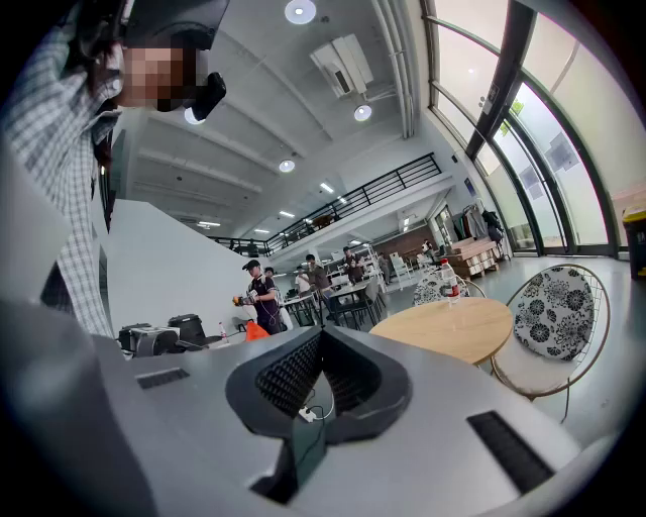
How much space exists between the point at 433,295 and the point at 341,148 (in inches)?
216.72

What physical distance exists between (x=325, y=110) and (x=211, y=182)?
434.3 centimetres

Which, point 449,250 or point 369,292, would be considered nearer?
point 369,292

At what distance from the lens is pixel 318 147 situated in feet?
15.91

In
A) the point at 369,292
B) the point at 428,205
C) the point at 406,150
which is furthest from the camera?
the point at 428,205

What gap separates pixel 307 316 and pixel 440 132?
18.699 ft

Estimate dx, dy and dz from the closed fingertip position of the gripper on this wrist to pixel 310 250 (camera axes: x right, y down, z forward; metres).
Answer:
(-0.470, -0.107, 5.392)

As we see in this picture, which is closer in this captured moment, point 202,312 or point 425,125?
point 202,312

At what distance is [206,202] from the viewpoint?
4875 mm

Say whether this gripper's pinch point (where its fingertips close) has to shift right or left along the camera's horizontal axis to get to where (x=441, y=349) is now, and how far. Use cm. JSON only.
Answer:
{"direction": "right", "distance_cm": 34.8}

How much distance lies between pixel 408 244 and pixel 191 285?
288.61 inches

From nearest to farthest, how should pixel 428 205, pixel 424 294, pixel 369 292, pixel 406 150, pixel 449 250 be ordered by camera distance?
pixel 424 294 → pixel 369 292 → pixel 449 250 → pixel 406 150 → pixel 428 205

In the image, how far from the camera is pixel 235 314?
2967 millimetres

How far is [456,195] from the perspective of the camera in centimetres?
323.6

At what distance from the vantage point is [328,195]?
5.54 meters

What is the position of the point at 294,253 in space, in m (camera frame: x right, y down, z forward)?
(-1.109, 0.059, 5.699)

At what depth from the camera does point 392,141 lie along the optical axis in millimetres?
4142

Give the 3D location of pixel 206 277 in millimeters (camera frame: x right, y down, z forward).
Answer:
(-2427, 515, 2689)

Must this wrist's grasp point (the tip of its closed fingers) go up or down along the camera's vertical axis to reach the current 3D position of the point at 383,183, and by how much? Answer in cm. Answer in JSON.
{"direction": "up", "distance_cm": 226.0}

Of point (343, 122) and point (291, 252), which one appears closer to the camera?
point (343, 122)

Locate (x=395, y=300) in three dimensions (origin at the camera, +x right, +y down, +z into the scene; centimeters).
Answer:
(174.3, 117.0, 342.2)

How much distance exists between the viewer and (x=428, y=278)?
957 mm

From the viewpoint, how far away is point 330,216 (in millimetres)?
5295

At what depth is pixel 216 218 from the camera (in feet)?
18.84

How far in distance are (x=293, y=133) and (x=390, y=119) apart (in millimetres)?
3263

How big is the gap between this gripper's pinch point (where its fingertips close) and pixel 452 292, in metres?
0.79

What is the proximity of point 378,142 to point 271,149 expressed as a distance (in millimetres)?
3572
